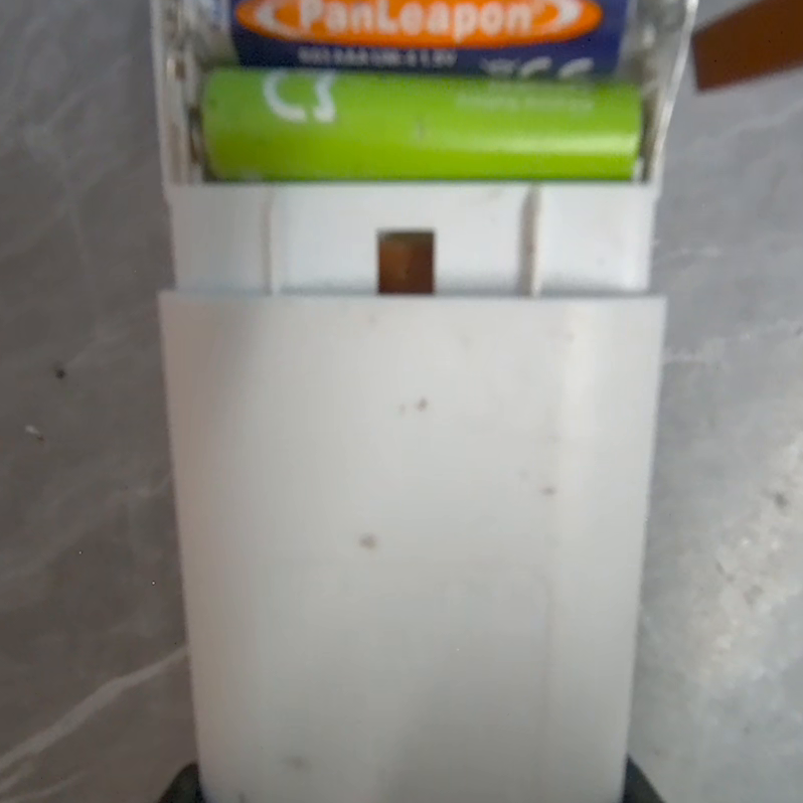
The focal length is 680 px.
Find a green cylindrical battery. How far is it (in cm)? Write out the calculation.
Location: (289, 123)
Edge pixels: (201, 124), (641, 124)
Apparent size = 641 - 201 = 440 px
Physical size ≈ 4.4 cm
Distance from the camera = focal length · physical size / apparent size = 680 · 4.4 / 440 = 6.8 cm
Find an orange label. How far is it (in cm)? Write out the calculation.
Location: (369, 10)
Edge pixels: (238, 6), (601, 16)
Apparent size = √((601 - 238)² + (16 - 6)²) = 363 px
Physical size ≈ 3.5 cm
Distance from the camera = focal length · physical size / apparent size = 680 · 3.5 / 363 = 6.6 cm
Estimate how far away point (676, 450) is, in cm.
8.5
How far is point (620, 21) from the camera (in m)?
0.064
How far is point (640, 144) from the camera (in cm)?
6.9
